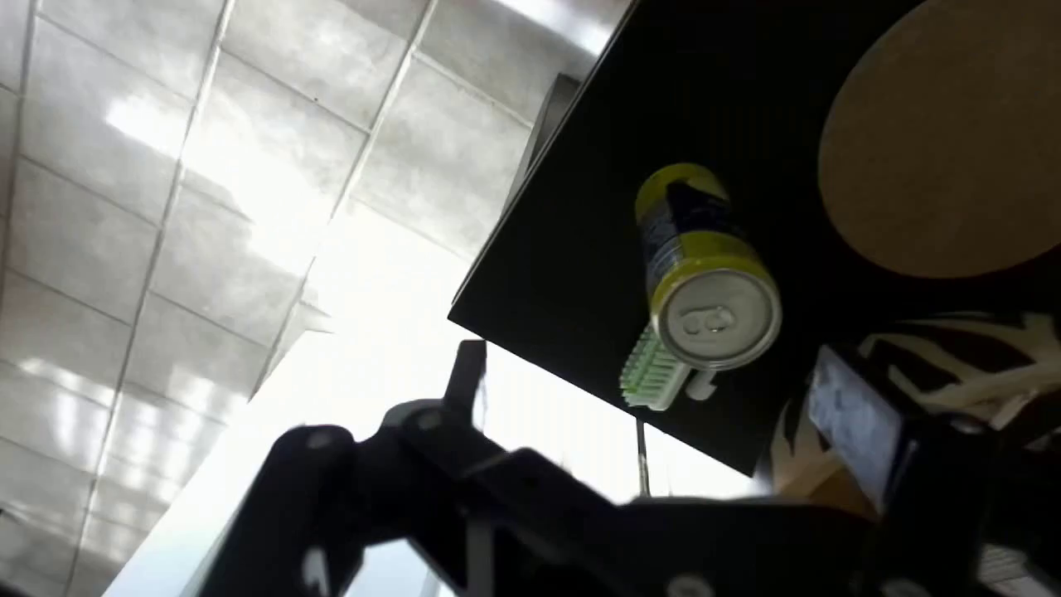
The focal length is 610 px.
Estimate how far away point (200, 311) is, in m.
1.370
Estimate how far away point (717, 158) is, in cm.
37.4
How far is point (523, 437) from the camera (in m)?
1.171
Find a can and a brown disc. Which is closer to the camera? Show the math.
Can: pixel (713, 288), depth ≈ 26.5 cm
Brown disc: pixel (941, 138), depth ≈ 35.0 cm
Comparison: 26.5 < 35.0
Answer: can
